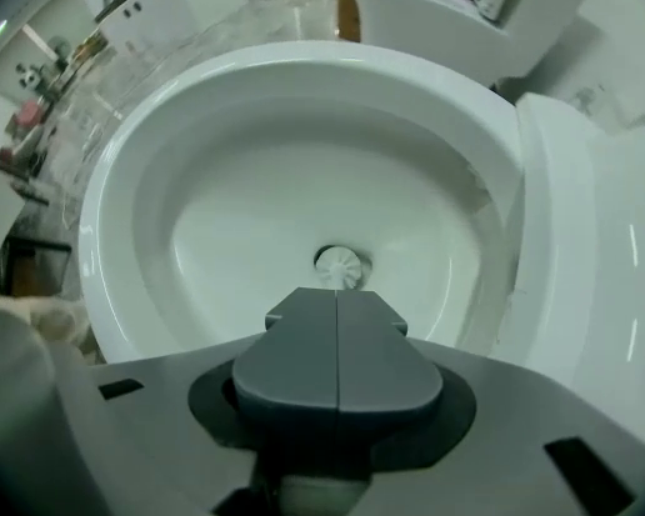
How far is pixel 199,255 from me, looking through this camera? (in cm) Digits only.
21.9
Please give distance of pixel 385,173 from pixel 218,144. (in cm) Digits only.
20.8
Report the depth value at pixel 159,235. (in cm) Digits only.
18.3
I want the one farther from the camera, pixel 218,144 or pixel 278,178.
pixel 278,178
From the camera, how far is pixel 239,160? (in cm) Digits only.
21.3
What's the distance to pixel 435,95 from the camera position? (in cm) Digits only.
10.6
